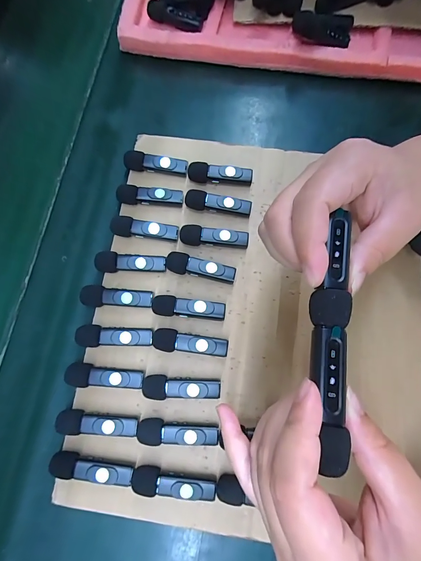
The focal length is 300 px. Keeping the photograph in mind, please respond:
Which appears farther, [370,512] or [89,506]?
[89,506]

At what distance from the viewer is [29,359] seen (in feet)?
0.900

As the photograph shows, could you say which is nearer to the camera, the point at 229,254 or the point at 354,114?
the point at 229,254

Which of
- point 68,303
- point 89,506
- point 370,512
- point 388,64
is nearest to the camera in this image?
point 370,512

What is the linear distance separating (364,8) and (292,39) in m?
0.090

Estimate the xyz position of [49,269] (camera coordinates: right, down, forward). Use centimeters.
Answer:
(-15.7, -1.1, 29.0)

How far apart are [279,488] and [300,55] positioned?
1.297 ft

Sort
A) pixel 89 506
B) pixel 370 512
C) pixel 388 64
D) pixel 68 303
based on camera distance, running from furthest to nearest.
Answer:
pixel 388 64, pixel 68 303, pixel 89 506, pixel 370 512

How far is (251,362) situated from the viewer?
26.2 centimetres

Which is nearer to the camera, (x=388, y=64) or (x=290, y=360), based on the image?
(x=290, y=360)

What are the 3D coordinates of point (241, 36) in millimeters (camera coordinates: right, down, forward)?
(35, -273, 333)

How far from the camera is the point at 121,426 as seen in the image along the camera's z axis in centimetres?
23.8

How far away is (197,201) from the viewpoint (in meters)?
0.293

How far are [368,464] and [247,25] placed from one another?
1.423 ft

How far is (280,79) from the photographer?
1.141ft

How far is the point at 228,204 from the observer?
0.286 metres

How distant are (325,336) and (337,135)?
269 mm

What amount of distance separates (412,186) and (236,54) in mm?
275

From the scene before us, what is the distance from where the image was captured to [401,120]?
32.4cm

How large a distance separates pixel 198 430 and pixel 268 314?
11.4cm

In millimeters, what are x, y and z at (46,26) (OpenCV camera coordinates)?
(-259, -402, 471)

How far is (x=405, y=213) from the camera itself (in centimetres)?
16.2

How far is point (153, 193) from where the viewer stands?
0.289 m
